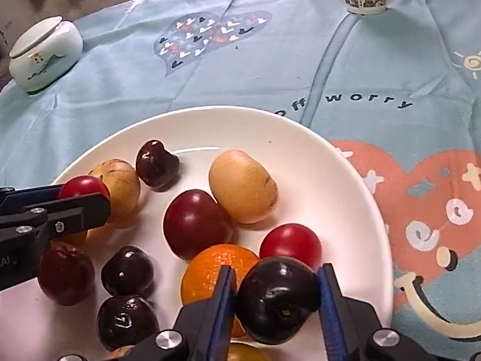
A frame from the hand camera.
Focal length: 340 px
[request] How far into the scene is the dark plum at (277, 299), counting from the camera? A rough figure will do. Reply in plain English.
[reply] Seen from the camera, the dark plum at (277, 299) lies at a depth of 11 cm.
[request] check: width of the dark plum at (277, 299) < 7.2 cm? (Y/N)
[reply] Y
